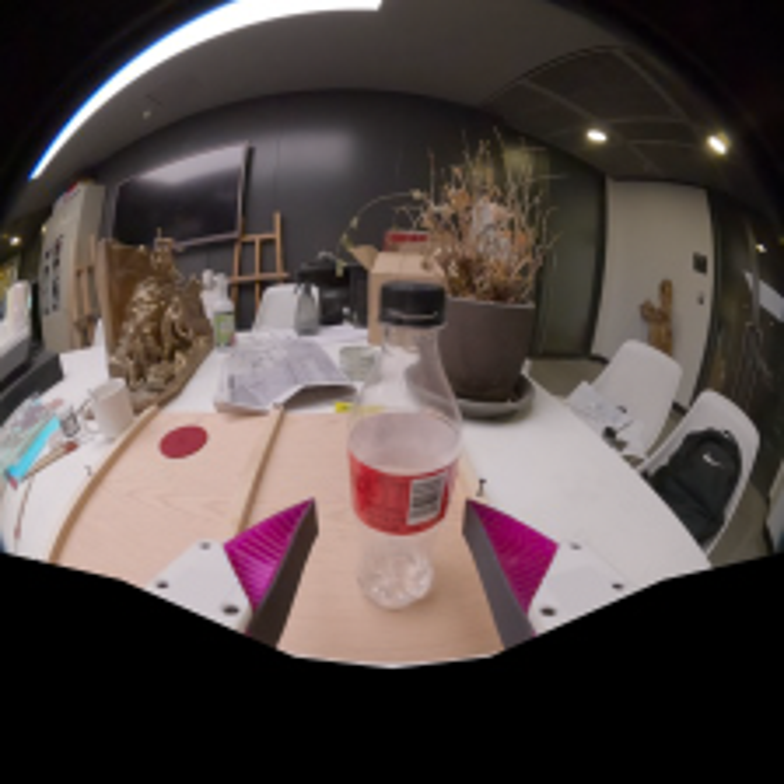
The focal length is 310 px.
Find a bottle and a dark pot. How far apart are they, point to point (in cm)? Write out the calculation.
Bottle: pixel (404, 425), depth ≈ 14.1 cm
Dark pot: pixel (484, 348), depth ≈ 48.1 cm
Gap in the image plane ≈ 16.7 cm
Depth gap = 48.1 − 14.1 = 34.0 cm
Distance = √(gap in the image plane² + depth gap²) = √(16.7² + 34.0²) = 37.9 cm
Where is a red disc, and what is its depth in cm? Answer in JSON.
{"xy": [183, 442], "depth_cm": 38.9}
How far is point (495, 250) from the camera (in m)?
0.498
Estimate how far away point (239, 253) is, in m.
2.076
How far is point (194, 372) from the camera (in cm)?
64.4
